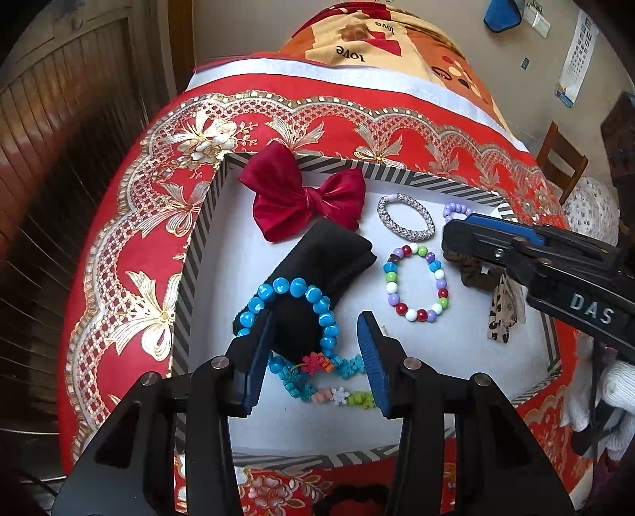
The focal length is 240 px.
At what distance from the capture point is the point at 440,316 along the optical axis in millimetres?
183

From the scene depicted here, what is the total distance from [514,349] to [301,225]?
0.801 feet

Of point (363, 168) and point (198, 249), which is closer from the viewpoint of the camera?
point (198, 249)

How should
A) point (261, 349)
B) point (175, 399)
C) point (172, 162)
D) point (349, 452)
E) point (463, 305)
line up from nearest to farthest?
point (175, 399)
point (261, 349)
point (349, 452)
point (463, 305)
point (172, 162)

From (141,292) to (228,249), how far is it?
0.081m

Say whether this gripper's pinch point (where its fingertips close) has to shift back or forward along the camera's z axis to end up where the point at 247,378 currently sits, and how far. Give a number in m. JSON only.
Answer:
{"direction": "back", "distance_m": 0.057}

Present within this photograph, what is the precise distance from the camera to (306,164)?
20.7 cm

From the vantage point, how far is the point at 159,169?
221 mm

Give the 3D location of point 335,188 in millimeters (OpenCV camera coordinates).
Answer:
(18, -62, 205)

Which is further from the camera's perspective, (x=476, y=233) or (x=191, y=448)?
(x=476, y=233)

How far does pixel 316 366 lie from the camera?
129 mm

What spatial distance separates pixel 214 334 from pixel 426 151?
1.100 feet

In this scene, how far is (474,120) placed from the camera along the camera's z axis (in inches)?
12.79

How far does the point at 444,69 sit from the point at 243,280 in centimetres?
58.5

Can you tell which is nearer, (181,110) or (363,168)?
(363,168)

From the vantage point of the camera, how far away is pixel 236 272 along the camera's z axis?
176 millimetres

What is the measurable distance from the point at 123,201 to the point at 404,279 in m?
0.286

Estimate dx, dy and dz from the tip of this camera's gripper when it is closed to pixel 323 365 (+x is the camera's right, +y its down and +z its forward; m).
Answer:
(0.006, 0.025, 0.001)

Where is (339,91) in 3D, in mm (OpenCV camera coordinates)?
(36, -240, 288)

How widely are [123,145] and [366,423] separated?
57.0 cm

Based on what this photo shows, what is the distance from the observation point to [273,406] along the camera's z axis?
13.5 centimetres

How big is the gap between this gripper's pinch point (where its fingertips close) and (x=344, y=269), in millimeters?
50

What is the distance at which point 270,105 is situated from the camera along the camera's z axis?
0.266 meters

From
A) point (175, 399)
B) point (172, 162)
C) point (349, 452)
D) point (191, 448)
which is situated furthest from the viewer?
point (172, 162)

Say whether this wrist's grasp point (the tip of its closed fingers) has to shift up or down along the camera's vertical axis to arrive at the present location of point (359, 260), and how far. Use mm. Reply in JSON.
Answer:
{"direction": "up", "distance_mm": 35}

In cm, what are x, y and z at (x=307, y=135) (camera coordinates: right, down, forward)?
(-0.8, -14.8, 26.4)

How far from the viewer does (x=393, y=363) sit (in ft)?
0.263
